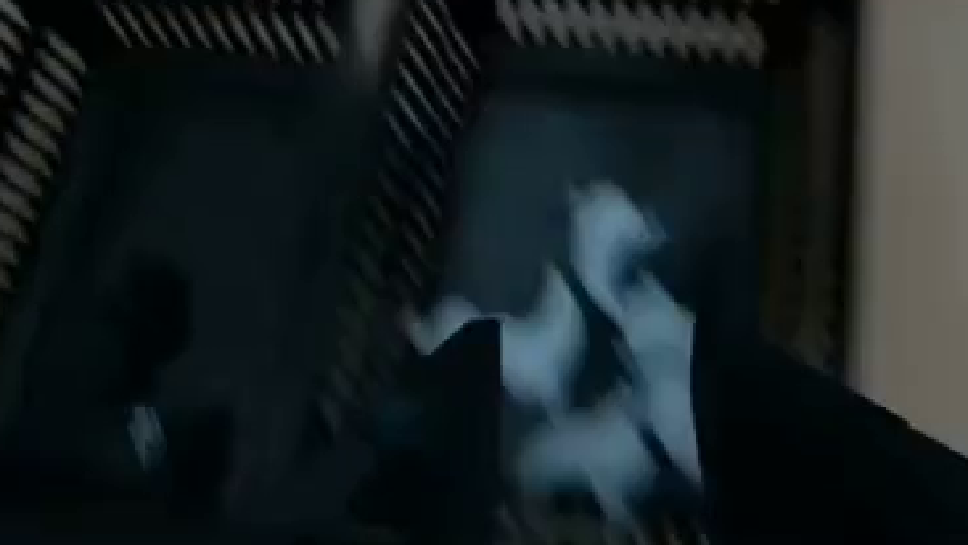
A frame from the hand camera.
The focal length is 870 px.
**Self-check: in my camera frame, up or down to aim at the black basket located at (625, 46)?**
up

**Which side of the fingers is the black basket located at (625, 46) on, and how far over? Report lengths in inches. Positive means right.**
0.9

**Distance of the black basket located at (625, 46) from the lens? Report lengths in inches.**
9.7

